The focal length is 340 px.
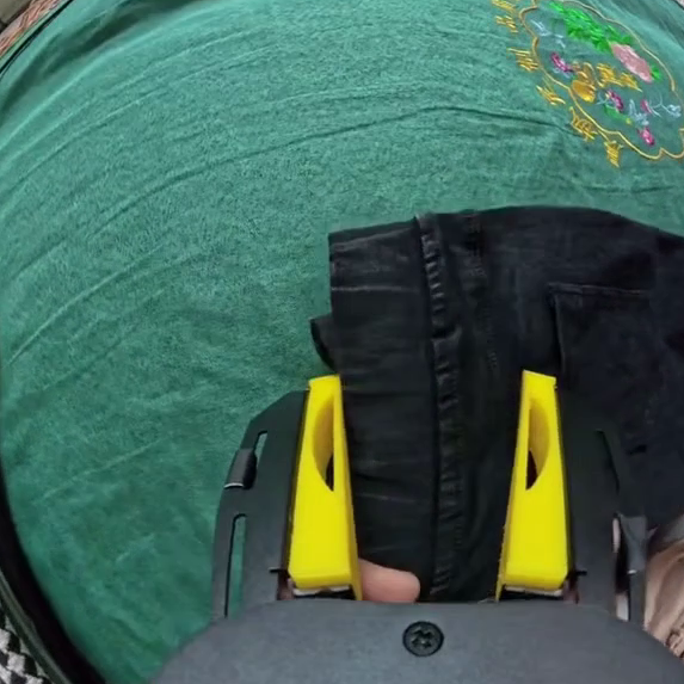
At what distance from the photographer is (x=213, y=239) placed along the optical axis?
0.268m

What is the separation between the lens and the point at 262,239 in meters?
0.269

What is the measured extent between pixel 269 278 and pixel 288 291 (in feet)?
0.062

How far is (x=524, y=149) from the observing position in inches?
10.86

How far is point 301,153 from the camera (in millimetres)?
273

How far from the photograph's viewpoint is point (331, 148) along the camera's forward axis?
0.895 feet

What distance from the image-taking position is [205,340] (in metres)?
0.266

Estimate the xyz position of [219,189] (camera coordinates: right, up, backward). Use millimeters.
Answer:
(-109, 128, -270)

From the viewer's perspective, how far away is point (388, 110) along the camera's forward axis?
0.904 feet

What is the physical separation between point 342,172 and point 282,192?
5.2 cm

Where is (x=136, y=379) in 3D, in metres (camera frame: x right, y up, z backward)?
(-0.176, -0.026, -0.264)

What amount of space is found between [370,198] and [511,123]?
178mm

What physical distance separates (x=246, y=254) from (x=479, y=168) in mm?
217

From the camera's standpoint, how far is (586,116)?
11.17 inches

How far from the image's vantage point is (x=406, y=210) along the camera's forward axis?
27.1 centimetres

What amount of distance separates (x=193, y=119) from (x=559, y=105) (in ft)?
1.260

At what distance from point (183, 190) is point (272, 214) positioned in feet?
0.287

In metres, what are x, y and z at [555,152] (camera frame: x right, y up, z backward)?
(0.208, 0.211, -0.277)
